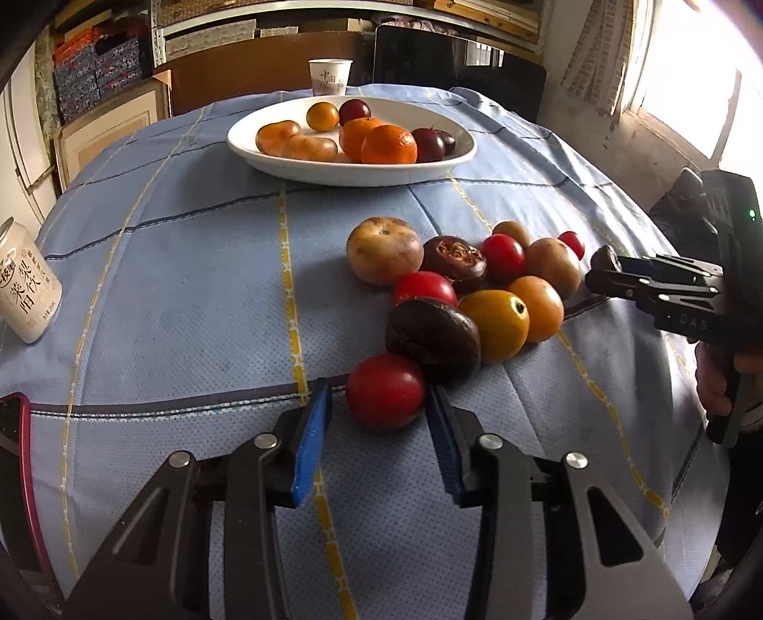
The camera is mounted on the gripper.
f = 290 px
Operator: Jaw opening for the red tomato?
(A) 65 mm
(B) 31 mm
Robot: (B) 31 mm
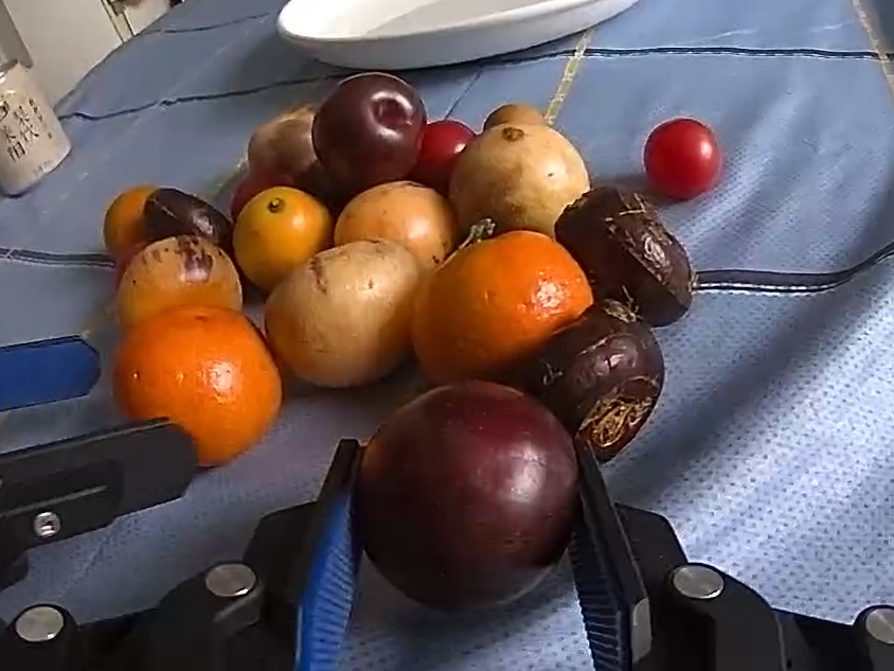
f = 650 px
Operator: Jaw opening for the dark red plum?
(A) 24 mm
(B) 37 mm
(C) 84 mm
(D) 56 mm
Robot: (B) 37 mm
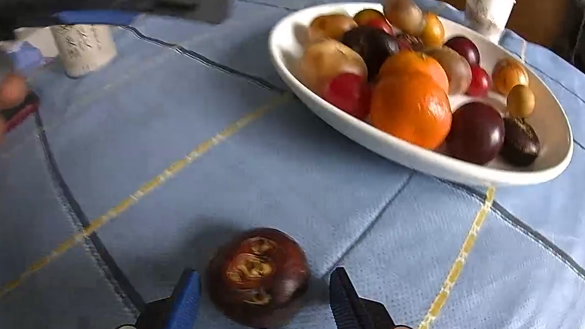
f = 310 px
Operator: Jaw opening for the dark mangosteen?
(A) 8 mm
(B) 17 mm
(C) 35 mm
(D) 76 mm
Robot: (C) 35 mm
